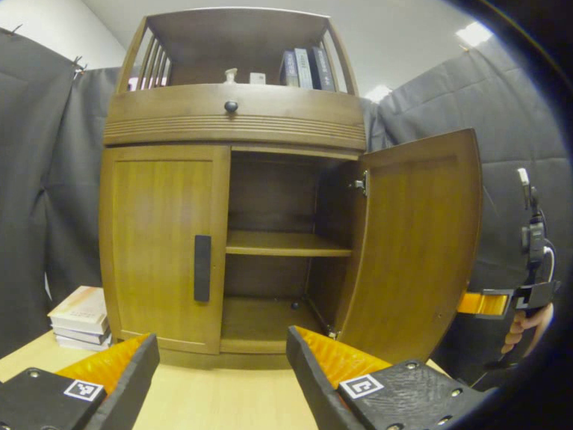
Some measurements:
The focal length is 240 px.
Q1. Which is farther from the spot the photo was taken from, the shelf @ 283,244 or the surface at 128,228?
A1. The shelf @ 283,244

Q2. Between the surface at 63,182 and the surface at 134,110, what's closest to the camera?
A2. The surface at 134,110

Q3. farther from camera: the black handle @ 203,268 or the surface at 38,295?
A3. The surface at 38,295

Q4. For this image, determine the depth of the surface at 283,248. Give it in mm.
A4. 537 millimeters

Q5. What's the camera's distance to the surface at 93,140 in mm?
A5. 902 millimeters

